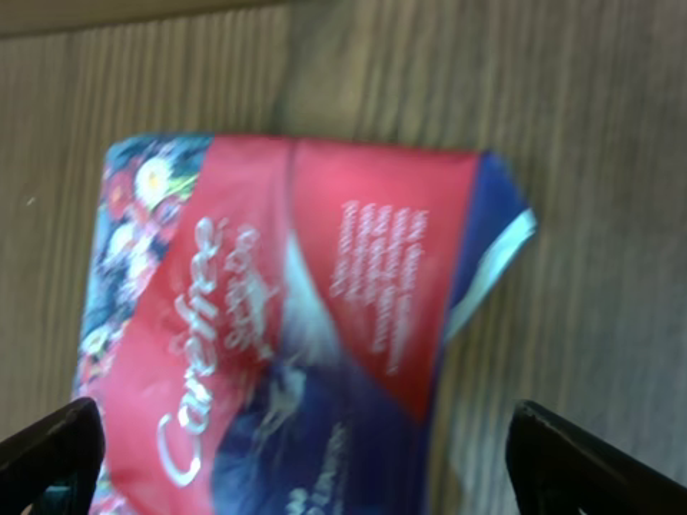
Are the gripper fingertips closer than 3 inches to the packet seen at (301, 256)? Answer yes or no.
yes
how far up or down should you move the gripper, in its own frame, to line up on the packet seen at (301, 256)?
0.8 inches up
